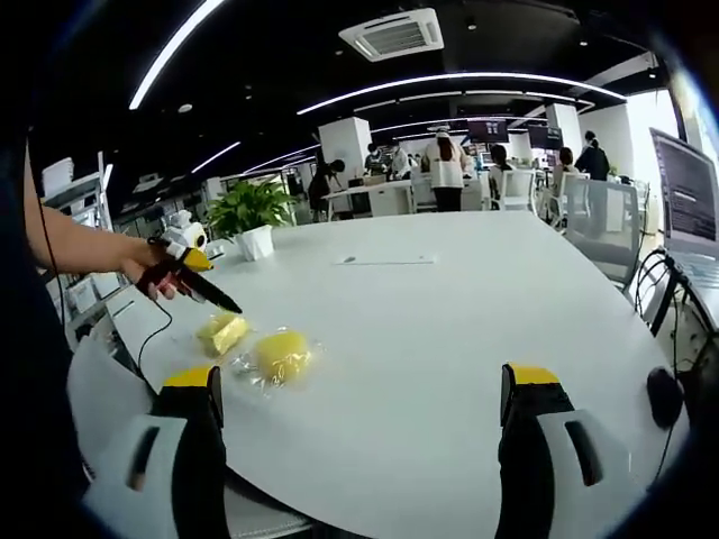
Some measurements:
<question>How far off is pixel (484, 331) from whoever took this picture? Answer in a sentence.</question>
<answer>I'd estimate 31.3 cm.</answer>
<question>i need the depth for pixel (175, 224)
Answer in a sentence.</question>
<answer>It's about 31.4 cm away.</answer>
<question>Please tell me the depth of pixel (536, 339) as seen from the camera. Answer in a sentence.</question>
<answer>It's about 26.1 cm away.</answer>
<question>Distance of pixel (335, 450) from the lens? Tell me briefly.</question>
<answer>Depth: 19.0 cm.</answer>
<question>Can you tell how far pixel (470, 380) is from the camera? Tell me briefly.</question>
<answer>Estimated at 24.2 cm.</answer>
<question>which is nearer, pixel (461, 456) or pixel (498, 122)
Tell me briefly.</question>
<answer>Pixel (461, 456), by the look of it.</answer>
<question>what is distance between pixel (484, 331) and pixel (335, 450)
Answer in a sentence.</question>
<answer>That's roughly 26.4 cm.</answer>
